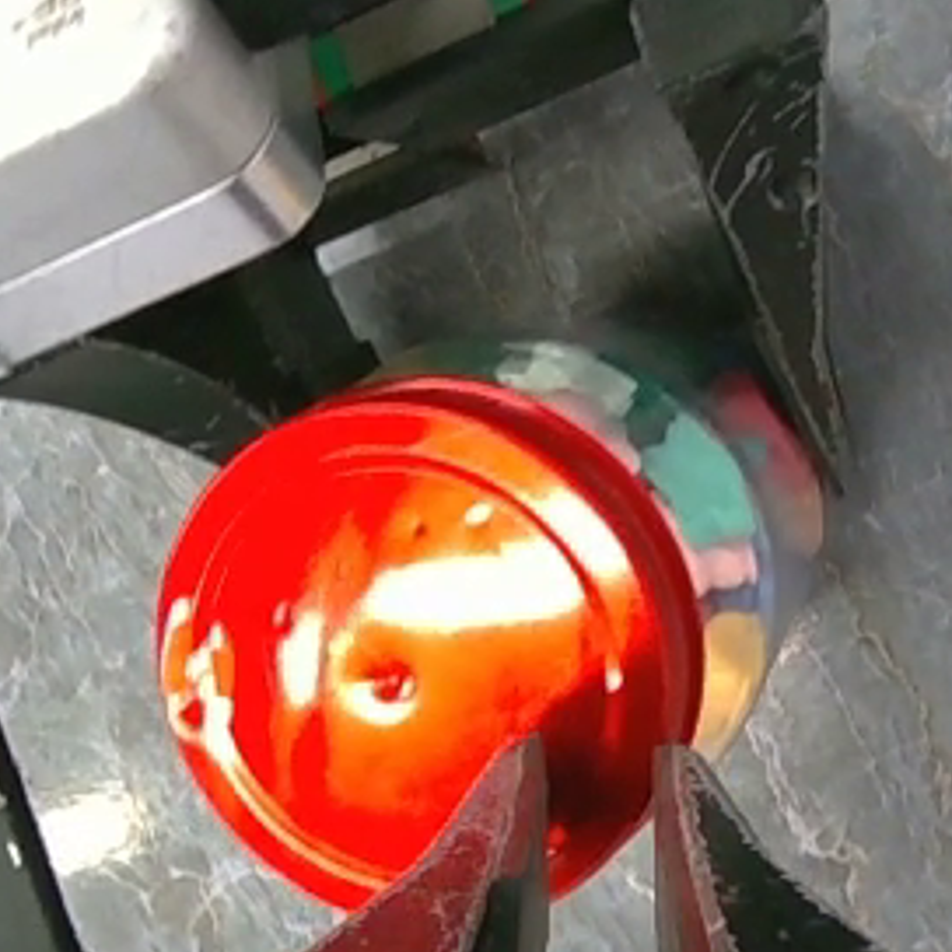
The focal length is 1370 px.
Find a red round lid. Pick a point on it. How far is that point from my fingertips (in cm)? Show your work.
Where the fingertips would meet: pixel (602, 793), depth ≈ 14.9 cm
Red round lid: pixel (428, 579), depth ≈ 15.2 cm
Ahead = object depth - fingertip depth = 15.2 - 14.9 = 0.3 cm
Right of the fingertips ≈ -1.9 cm
Down from the fingertips ≈ -2.3 cm
Straight-line distance = √(ahead² + right² + down²) = √(0.3² + (-1.9)² + (-2.3)²) = 3.0 cm
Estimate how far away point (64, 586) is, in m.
0.316
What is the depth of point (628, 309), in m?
0.274
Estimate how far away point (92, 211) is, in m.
0.119
